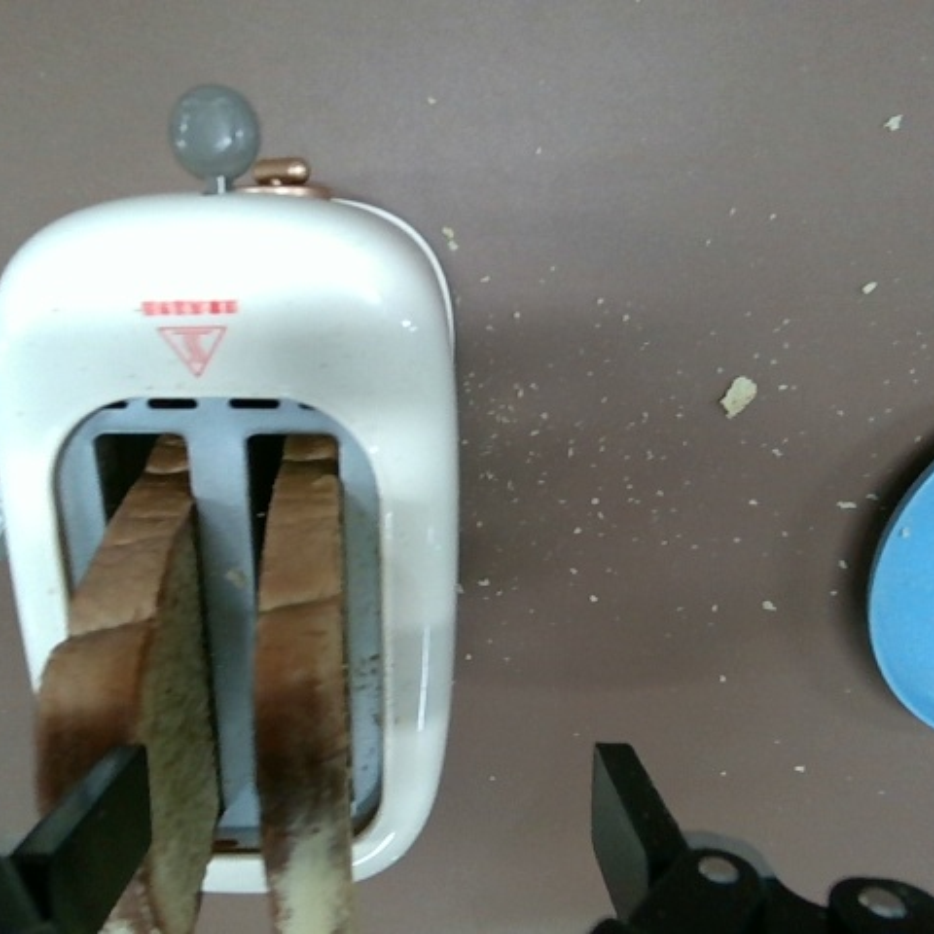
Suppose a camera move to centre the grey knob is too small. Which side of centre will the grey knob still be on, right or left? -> left
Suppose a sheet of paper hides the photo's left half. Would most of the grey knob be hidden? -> yes
